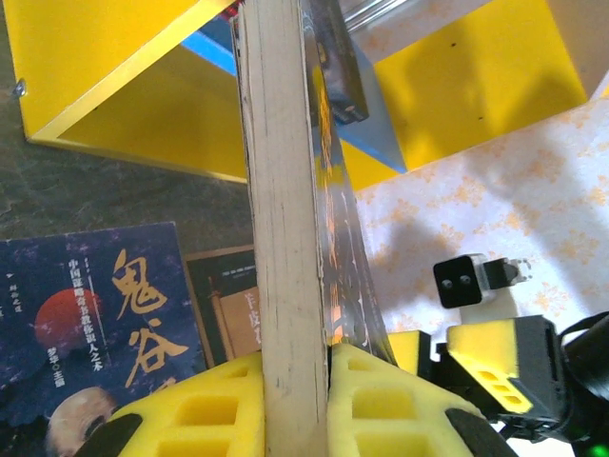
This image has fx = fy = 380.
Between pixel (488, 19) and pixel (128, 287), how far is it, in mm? 618
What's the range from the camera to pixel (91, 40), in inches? 8.3
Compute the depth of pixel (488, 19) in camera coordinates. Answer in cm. 56.0
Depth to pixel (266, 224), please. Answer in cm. 6.8
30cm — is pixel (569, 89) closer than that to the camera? nope
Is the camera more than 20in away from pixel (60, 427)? nope
